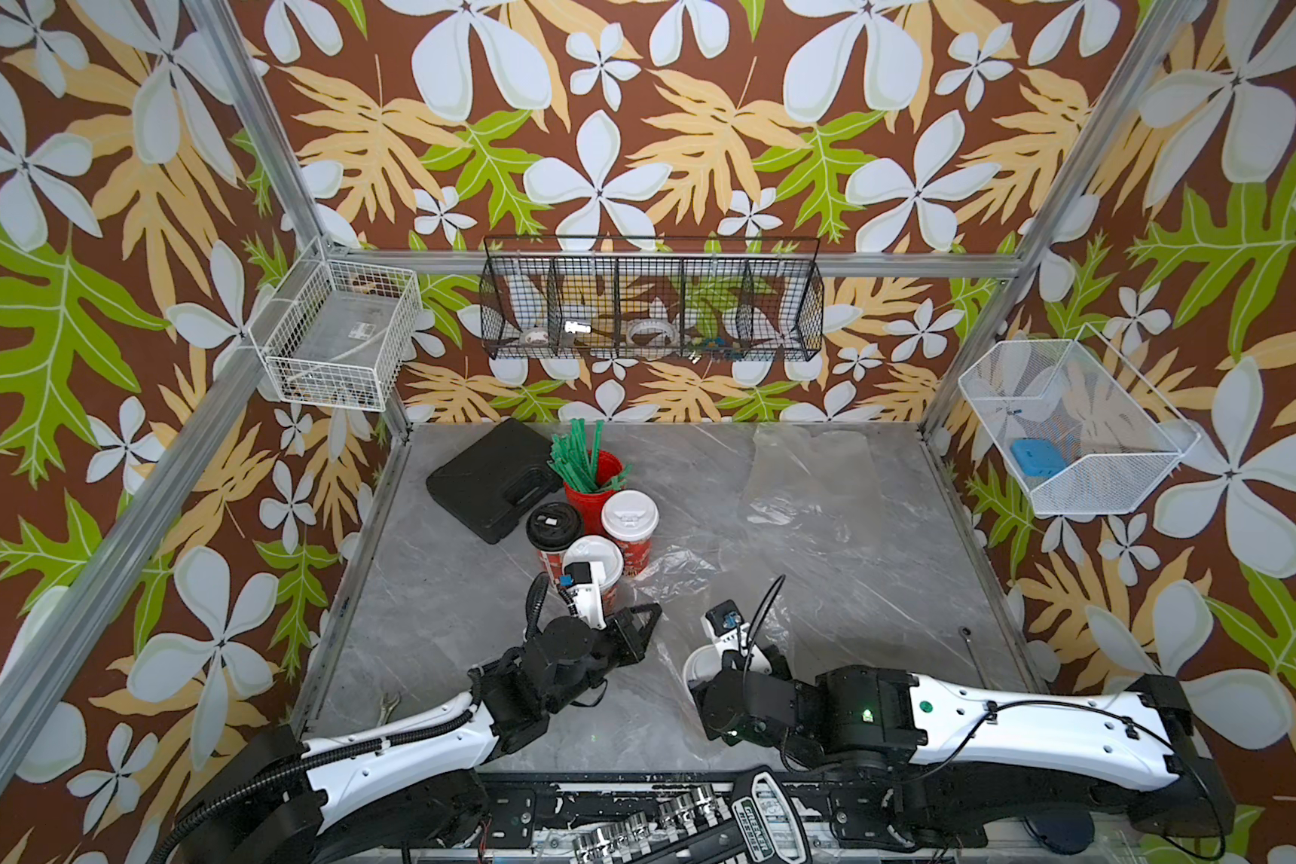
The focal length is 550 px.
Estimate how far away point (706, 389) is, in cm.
119.0
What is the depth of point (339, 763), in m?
0.46
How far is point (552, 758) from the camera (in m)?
0.81
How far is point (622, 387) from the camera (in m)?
1.19
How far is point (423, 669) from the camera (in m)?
0.89
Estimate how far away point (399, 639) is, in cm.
92.3
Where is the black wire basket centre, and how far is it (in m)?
(582, 296), 1.011 m
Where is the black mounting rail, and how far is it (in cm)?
(543, 810), 76.1 cm
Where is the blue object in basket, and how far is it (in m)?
(1037, 455), 0.822 m
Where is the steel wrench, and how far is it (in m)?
(387, 709), 0.868 m
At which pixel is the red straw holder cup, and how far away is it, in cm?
(607, 465), 99.3 cm
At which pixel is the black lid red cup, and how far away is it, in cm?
(552, 526), 84.8 cm
